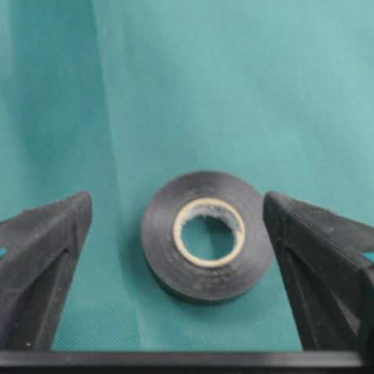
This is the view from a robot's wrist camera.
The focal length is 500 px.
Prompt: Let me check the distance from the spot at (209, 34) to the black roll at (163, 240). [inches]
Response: Somewhere around 6.0 inches.

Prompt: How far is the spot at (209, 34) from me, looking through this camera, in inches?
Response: I'd say 13.0 inches.

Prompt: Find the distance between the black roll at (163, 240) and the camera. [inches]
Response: About 9.9 inches.

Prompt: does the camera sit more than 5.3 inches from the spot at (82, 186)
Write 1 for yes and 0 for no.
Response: 1

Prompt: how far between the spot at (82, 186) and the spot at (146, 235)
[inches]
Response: roughly 2.0 inches

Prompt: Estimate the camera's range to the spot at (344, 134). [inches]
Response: Estimated at 12.0 inches.

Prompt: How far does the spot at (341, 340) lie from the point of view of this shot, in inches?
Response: The depth is 4.9 inches.

